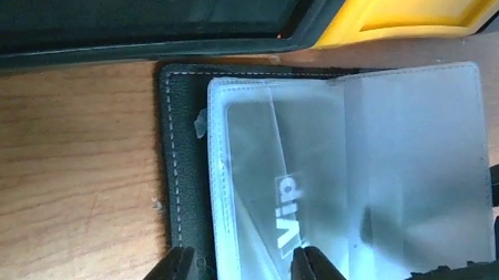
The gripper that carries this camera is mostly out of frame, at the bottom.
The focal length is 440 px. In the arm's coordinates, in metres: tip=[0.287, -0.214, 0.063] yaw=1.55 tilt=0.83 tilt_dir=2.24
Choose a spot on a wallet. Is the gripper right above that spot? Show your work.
Wallet: pixel (182, 82)
Where the gripper would land: (136, 235)
Offset right in the picture ≈ 0.014 m
Offset up in the picture ≈ 0.048 m
Picture right, in the arm's axes = (cos(yaw), sin(yaw)) = (cos(1.55), sin(1.55)) = (0.021, 1.000)
Picture up, in the arm's axes = (-sin(yaw), cos(yaw)) = (-1.000, 0.021)
Move = offset right × picture right + offset up × picture up = 0.014 × (0.021, 1.000) + 0.048 × (-1.000, 0.021) = (-0.048, 0.015) m
Target = tip + move = (0.287, -0.214) + (-0.048, 0.015) = (0.239, -0.199) m
Length of the move = √((-0.048)² + 0.015²) = 0.050 m
Lined up (within 0.02 m)? 0.050 ≥ 0.02, so no
